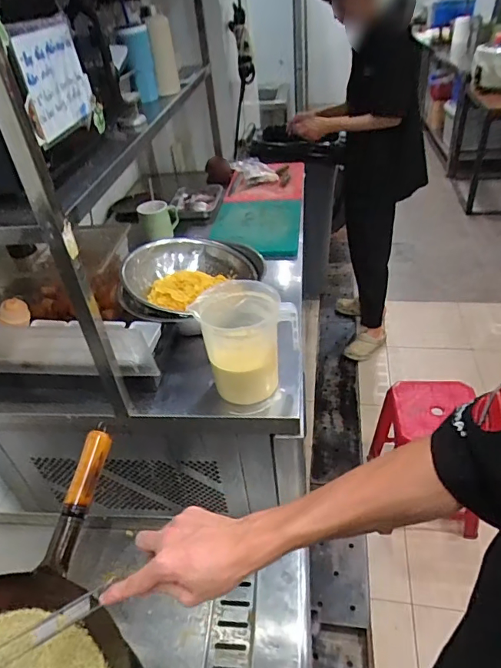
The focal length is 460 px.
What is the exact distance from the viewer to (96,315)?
81.3 centimetres

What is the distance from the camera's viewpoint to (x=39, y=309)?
1.159 m

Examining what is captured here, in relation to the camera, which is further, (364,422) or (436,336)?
(436,336)

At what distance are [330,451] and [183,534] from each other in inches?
53.35

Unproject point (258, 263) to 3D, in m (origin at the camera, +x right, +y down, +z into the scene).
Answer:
(0.022, -0.190, 1.233)

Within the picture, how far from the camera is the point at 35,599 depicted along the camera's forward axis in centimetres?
61.9

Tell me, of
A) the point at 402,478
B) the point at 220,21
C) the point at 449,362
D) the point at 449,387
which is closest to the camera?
the point at 402,478

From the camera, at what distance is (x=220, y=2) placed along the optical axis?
5.823 ft

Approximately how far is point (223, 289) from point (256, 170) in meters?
1.061

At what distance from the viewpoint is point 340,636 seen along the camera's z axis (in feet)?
4.285

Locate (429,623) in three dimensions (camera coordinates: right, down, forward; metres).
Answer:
(0.512, 0.831, 1.305)

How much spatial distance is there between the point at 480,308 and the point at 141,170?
68.50 inches

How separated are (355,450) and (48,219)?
4.664 ft

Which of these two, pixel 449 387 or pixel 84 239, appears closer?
pixel 84 239

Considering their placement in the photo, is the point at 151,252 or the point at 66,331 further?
the point at 151,252

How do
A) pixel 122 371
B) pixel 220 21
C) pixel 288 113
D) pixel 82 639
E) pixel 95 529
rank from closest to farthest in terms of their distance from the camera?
pixel 82 639
pixel 95 529
pixel 122 371
pixel 220 21
pixel 288 113

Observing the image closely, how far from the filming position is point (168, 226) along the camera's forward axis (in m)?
1.516

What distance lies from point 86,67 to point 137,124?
187 millimetres

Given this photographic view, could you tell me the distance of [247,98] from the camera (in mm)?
2264

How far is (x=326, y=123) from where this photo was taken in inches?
67.93

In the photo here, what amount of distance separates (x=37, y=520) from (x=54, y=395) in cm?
27.6

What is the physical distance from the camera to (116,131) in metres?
1.077

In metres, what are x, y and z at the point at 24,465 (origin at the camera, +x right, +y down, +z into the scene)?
(-0.541, 0.316, 1.093)
